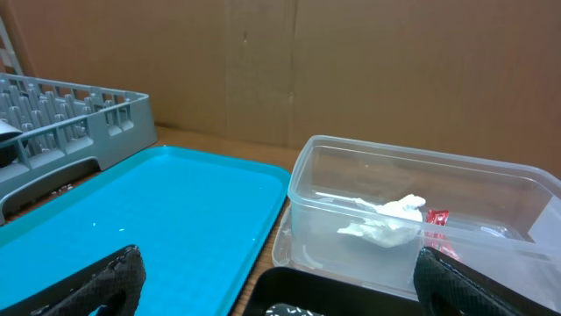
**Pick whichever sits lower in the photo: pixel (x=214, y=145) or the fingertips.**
The fingertips.

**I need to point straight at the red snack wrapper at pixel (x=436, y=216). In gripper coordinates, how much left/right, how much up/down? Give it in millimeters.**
207mm to the right; 153mm down.

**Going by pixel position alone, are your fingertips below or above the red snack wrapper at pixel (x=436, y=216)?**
Below.

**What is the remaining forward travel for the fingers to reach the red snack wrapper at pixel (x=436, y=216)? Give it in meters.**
0.234m.

